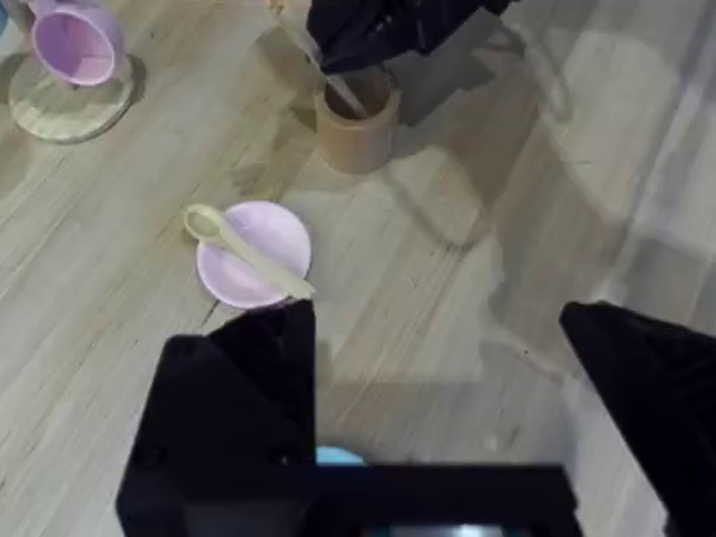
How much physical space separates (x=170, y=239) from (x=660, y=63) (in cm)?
39.7

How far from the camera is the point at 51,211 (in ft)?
1.284

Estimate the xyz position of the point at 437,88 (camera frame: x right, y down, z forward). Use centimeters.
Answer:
(6.2, -14.0, 43.2)

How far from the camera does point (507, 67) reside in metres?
0.438

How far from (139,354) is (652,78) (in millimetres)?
431

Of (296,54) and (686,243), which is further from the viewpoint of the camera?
(296,54)

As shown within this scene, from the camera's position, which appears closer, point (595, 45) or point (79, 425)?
point (79, 425)

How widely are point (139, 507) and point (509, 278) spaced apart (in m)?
0.321

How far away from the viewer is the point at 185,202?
0.396 meters

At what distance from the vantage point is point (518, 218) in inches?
15.54

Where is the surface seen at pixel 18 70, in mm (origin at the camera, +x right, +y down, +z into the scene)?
(-277, -161, 425)

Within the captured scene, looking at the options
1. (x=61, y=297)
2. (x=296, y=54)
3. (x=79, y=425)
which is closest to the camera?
(x=79, y=425)

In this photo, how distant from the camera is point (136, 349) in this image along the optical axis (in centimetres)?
35.7

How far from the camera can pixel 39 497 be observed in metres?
0.324

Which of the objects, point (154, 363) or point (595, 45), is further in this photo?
point (595, 45)

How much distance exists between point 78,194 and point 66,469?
0.197 m

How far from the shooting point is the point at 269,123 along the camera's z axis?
0.420 meters

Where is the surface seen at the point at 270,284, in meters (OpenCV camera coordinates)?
(-0.060, 0.011, 0.367)

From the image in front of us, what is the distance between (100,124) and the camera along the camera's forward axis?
0.408 metres

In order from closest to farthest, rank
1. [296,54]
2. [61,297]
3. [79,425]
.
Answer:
[79,425] < [61,297] < [296,54]

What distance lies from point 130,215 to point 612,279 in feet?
1.122

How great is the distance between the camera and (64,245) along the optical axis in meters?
0.382

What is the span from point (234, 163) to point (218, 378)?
312 mm
